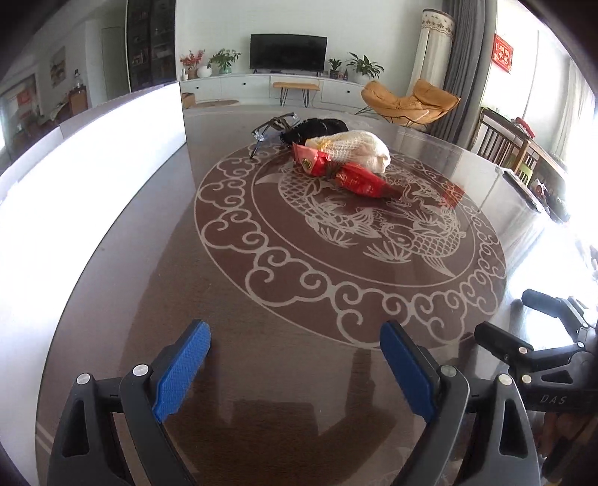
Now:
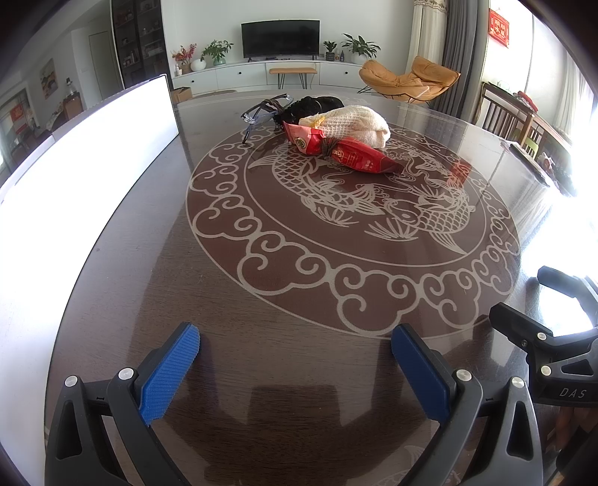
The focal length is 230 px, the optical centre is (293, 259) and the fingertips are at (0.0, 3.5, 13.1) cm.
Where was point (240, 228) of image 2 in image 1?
[248, 242]
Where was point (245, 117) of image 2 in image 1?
[255, 134]
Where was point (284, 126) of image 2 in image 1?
[293, 146]
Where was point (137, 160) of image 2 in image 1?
[146, 165]
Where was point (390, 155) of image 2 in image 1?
[388, 181]
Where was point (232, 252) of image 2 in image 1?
[240, 264]
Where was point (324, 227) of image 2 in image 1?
[326, 246]
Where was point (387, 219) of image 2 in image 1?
[384, 242]
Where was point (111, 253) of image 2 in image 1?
[117, 254]
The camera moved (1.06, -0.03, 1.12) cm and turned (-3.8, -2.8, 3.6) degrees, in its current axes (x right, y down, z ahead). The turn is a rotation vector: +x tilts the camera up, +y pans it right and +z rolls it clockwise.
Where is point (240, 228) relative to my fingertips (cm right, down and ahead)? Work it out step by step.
Same point in image 1: (248, 242)
Lens distortion: small
Without the rotation = (248, 242) rotated by (3.8, 2.8, -3.6) degrees = (258, 229)
Shift in x = 258 − 240 = 18 px
Pixels from centre = 258 − 293 = -35 px
Depth = (focal length × move right − pixels from centre × move ahead) ÷ shift = (230 × 1.06 − (-35) × 1.12) ÷ 18 = (243.8 − (-39.2)) ÷ 18 = 283 ÷ 18 = 15.7 cm
Right of the camera = (x − centre x) × depth ÷ focal length = (240 − 293) × 15.7 ÷ 230 = -3.6 cm
Down from the camera = (y − centre y) × depth ÷ focal length = (228 − 259) × 15.7 ÷ 230 = -2.1 cm
From the fingertips = (right, down, depth) − fingertips = (-3.6, -2.1, 15.7) − (0.0, 3.5, 13.1) = (-3.6, -5.6, 2.6) cm
Is that point where the fingertips would close? no
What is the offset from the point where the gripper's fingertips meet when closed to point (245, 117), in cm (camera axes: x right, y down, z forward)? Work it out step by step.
Same point in image 1: (255, 134)
Lens distortion: too large to triangulate
Depth ≈ 20.7 cm
Right of the camera ≈ -5.1 cm
Down from the camera ≈ -15.0 cm
From the fingertips = (right, down, depth) − fingertips = (-5.1, -15.0, 20.7) − (0.0, 3.5, 13.1) = (-5.1, -18.5, 7.6) cm
Is that point where the fingertips would close? no
